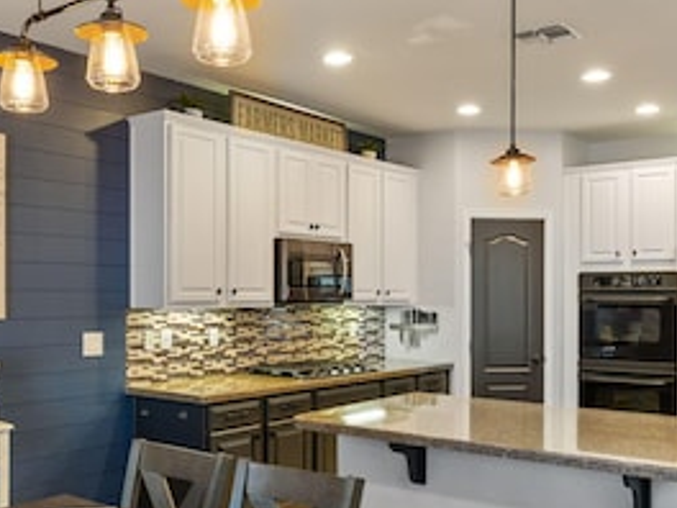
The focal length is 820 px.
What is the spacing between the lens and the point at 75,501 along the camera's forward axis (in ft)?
8.54

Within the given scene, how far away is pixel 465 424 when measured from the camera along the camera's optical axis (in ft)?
10.2

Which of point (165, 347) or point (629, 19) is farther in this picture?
point (165, 347)

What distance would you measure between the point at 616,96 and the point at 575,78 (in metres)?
0.55

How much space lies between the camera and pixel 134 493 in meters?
2.47

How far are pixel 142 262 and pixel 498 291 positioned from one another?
2.88m

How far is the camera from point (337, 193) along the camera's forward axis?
17.8 ft

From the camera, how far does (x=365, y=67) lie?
4520mm

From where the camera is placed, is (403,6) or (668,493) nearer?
(668,493)

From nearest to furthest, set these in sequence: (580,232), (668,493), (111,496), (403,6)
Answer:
1. (668,493)
2. (403,6)
3. (111,496)
4. (580,232)

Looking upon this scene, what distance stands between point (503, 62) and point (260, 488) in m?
2.98

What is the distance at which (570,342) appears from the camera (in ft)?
20.2

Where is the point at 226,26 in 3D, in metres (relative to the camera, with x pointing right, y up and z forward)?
(-0.25, 0.50, 1.83)

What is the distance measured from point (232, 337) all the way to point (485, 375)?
6.74ft

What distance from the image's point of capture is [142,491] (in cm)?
251

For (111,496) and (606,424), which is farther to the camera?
(111,496)

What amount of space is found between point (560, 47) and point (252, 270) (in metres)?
2.03

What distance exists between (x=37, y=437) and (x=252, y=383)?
3.97ft

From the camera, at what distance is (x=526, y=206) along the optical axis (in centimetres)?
625

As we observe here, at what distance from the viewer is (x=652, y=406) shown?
18.8 feet

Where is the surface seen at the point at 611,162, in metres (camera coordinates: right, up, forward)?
(2.09, 0.69, 6.47)

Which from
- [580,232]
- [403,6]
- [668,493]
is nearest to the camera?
[668,493]

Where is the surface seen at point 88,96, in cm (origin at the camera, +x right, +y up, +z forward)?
(-130, 81, 428)
